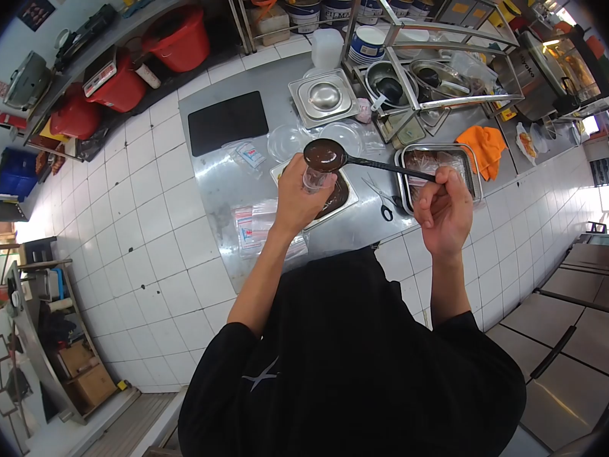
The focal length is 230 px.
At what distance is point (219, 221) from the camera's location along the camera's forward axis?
0.66 metres

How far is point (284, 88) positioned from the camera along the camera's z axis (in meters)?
0.66

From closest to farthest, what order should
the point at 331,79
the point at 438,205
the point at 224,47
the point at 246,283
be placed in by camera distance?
the point at 438,205
the point at 246,283
the point at 331,79
the point at 224,47

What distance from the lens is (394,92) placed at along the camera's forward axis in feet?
1.99

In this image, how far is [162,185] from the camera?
5.043ft

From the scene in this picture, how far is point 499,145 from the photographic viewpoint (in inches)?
24.98

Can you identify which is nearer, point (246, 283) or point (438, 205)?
point (438, 205)

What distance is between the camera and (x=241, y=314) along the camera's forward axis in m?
0.41

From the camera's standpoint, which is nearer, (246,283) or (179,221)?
(246,283)

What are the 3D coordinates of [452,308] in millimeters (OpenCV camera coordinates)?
(274, 145, 347)

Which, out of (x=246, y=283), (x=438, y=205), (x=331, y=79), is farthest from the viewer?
(x=331, y=79)

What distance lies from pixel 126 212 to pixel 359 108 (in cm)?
186.6

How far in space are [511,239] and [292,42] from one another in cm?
266.4

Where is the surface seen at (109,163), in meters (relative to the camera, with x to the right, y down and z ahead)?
(-1.815, -0.625, 1.541)

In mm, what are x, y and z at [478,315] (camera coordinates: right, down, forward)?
(1540, 752, 1530)

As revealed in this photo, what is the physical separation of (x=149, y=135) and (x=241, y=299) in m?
1.87

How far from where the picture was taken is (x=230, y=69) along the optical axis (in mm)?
1552

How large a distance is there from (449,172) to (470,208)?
58mm

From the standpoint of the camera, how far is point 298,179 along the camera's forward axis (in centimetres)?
36.1

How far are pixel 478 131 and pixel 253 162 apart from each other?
31.89 inches

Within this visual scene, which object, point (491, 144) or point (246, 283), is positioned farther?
point (491, 144)

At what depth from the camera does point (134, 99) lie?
1.32m

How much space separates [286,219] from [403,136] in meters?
0.46
